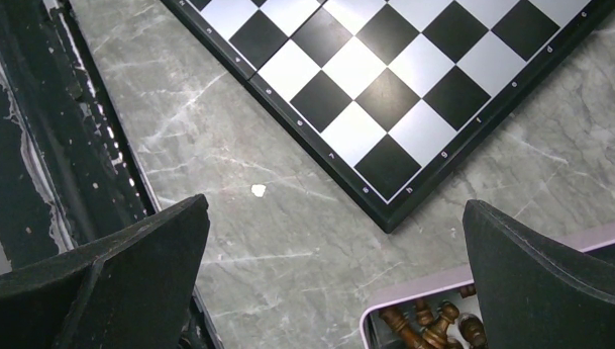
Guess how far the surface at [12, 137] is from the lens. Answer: The depth is 36.3cm.
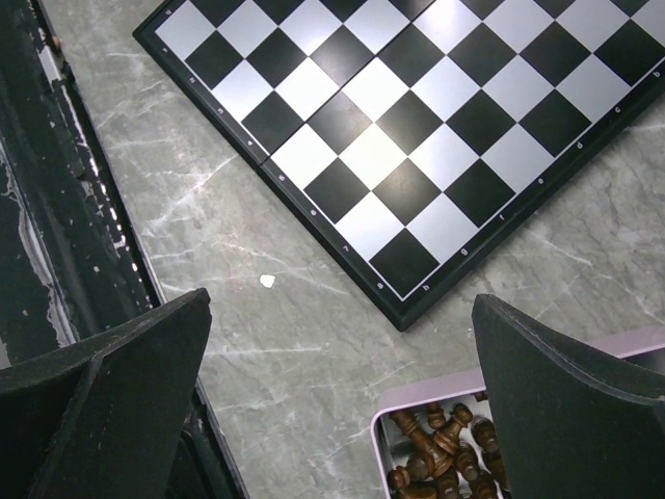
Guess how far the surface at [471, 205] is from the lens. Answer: The depth is 27.3cm.
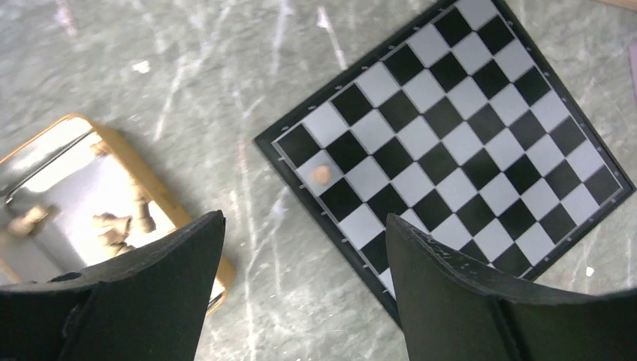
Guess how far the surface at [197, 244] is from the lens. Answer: The depth is 11.5cm.
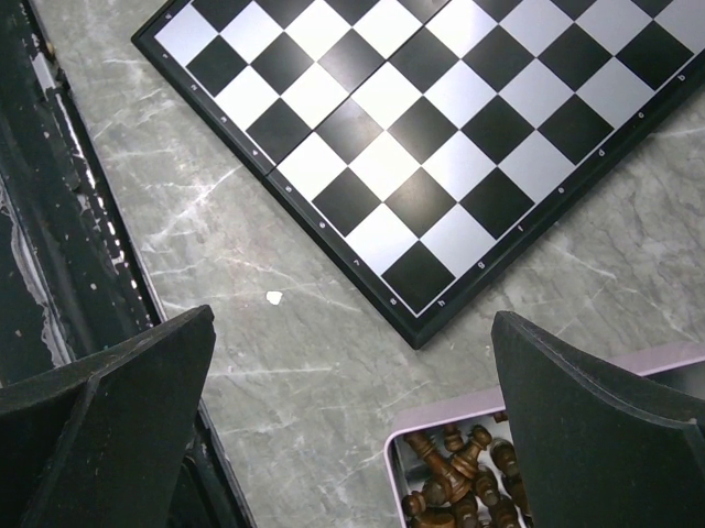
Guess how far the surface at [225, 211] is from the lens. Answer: The depth is 32.2cm.
